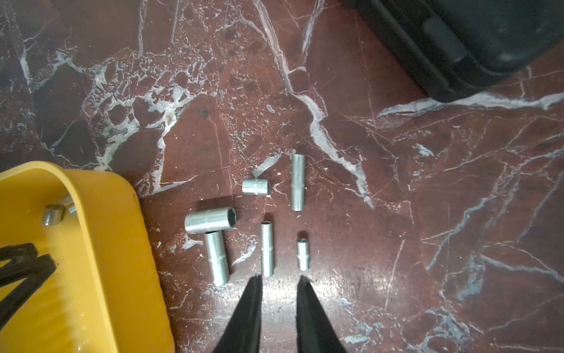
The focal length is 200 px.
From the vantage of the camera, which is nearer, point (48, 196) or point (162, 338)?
point (162, 338)

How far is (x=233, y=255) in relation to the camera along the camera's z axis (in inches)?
8.00

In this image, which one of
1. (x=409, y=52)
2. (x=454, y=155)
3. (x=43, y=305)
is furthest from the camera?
(x=43, y=305)

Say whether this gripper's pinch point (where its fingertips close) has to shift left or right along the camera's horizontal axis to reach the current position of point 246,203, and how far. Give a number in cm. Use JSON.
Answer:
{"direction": "left", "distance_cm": 3.2}

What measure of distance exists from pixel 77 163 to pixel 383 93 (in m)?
0.34

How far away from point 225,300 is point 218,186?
111mm

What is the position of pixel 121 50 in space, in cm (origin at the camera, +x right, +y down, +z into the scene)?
(-17.4, -12.8, 22.2)

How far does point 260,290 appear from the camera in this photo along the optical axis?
93 mm

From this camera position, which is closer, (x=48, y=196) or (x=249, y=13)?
(x=249, y=13)

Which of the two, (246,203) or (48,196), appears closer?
(246,203)

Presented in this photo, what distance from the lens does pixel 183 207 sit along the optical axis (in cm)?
21.3

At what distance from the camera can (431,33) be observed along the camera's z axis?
0.11m

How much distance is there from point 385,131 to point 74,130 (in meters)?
0.35

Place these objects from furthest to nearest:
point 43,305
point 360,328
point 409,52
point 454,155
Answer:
point 43,305 → point 360,328 → point 454,155 → point 409,52

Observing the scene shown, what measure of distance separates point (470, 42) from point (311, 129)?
10.9cm

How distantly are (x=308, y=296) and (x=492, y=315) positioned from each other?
188mm

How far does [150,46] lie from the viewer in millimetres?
214

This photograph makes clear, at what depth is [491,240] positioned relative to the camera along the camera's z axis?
156 mm

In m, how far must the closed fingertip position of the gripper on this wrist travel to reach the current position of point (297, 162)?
0.10

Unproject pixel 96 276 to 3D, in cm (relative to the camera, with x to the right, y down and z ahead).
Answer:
(-13.9, 7.4, 15.1)

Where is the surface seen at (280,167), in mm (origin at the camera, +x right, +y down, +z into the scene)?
(3, -6, 190)

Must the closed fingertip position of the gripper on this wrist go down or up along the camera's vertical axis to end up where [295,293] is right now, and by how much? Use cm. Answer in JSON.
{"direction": "down", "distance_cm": 5.7}

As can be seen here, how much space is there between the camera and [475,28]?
101 millimetres

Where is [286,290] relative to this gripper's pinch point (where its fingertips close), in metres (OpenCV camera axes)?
(0.008, 0.055, 0.098)

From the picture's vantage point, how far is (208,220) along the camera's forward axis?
0.19 metres

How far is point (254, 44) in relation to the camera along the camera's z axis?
19.0 cm

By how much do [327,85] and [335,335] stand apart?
6.67 inches
